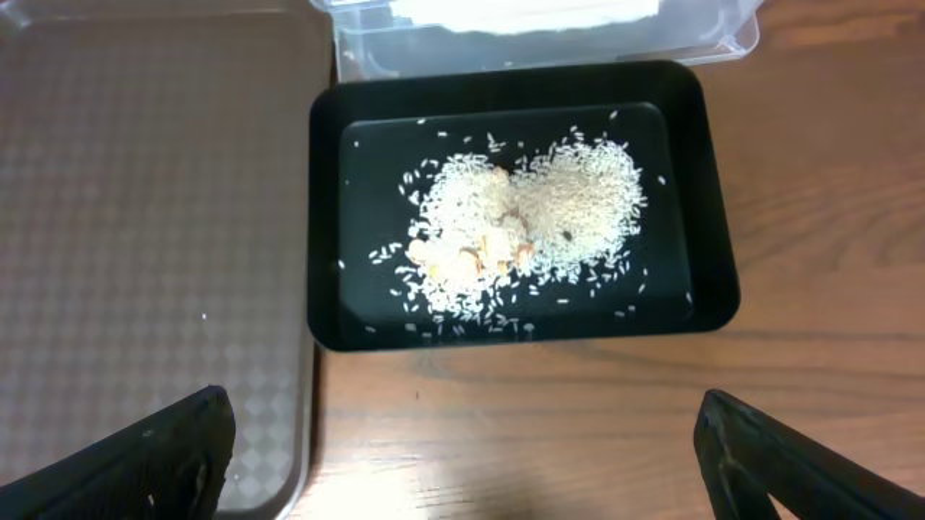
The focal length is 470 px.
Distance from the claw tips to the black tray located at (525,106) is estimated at 30.5 cm.
